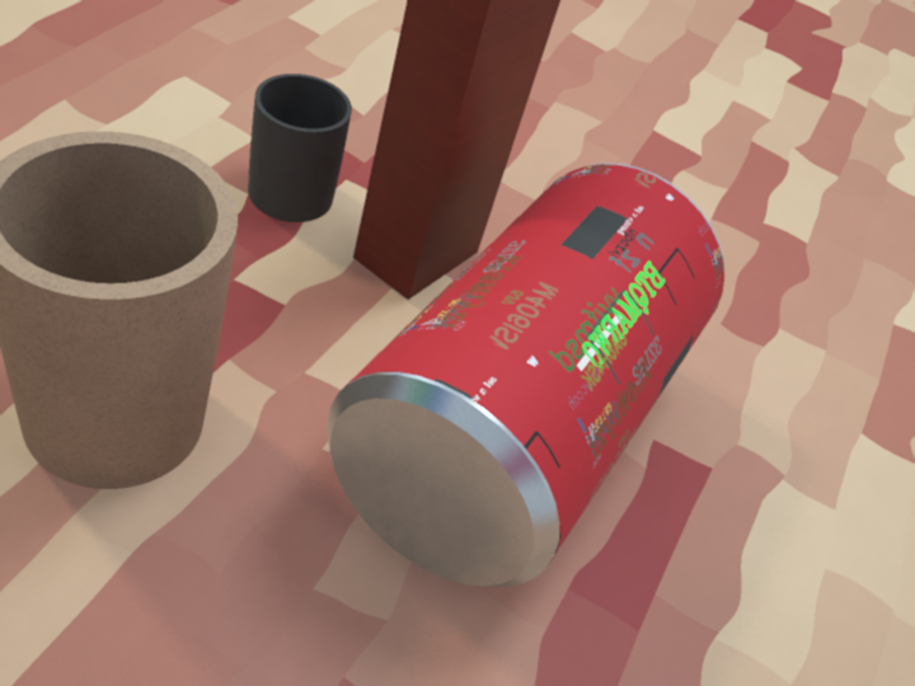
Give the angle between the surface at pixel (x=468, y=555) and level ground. 90°
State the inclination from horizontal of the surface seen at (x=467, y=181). 90°
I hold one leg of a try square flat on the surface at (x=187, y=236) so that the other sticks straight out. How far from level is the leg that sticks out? 3°
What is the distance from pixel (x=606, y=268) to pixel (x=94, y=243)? 13 cm
